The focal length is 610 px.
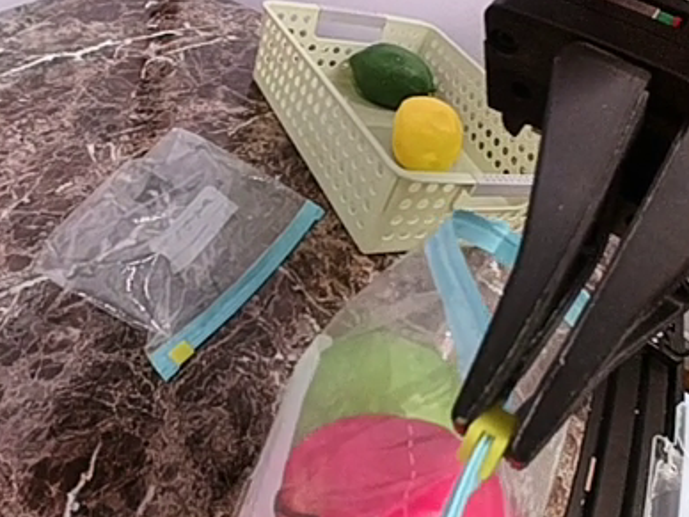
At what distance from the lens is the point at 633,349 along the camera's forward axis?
0.410ft

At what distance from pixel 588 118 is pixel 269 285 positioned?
309 mm

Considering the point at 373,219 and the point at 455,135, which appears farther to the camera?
the point at 455,135

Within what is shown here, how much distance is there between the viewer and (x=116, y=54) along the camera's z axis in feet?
1.85

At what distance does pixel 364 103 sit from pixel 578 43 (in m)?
0.53

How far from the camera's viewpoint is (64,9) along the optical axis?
24.17 inches

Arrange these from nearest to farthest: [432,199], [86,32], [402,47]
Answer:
[432,199]
[86,32]
[402,47]

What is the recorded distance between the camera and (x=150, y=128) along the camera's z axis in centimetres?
48.7

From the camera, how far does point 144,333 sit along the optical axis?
1.091 ft

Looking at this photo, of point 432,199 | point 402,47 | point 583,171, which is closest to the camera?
point 583,171

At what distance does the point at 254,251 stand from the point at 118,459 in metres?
0.17

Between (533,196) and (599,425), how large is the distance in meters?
0.35

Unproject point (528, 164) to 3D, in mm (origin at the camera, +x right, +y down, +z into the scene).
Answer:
(170, -89, 545)

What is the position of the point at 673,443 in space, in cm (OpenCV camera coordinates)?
(24.9, 13.7, 39.9)

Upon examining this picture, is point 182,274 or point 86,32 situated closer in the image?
point 182,274

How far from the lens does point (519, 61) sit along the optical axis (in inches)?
5.20

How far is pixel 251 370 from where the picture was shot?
13.54 inches

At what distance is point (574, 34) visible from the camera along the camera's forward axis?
0.11 meters

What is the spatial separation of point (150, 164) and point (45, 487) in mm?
254

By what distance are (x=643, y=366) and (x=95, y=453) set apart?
0.42 meters

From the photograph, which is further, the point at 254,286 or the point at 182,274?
the point at 254,286

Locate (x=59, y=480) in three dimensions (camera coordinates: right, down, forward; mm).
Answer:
(-139, 104, 259)

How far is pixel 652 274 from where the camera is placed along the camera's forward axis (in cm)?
9.8
